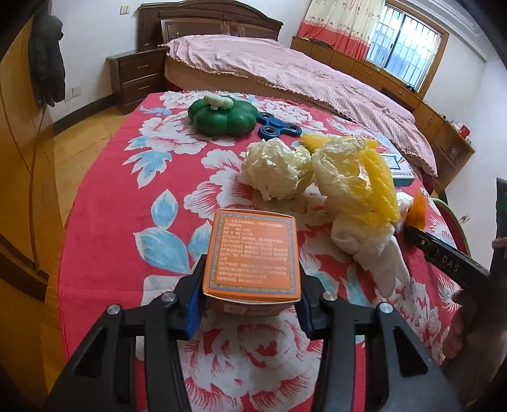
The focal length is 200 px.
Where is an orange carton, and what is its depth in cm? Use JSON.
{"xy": [252, 262], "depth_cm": 8.7}
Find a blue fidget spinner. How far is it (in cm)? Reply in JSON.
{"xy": [273, 126], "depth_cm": 25.5}
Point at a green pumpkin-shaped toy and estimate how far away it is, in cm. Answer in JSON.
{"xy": [215, 115], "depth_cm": 20.8}
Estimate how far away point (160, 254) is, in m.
0.13
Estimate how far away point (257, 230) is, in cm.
9.6
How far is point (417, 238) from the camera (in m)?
0.15
